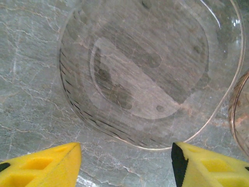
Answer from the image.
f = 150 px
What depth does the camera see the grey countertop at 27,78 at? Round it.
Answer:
0.11 meters.
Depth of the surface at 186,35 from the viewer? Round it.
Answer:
0.14 meters.
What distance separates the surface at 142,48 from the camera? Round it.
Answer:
0.13 meters.
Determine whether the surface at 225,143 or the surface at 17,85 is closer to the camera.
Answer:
The surface at 17,85.
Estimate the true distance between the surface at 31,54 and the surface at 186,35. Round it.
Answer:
0.13 meters.
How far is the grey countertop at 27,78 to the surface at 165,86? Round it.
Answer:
0.11 meters.
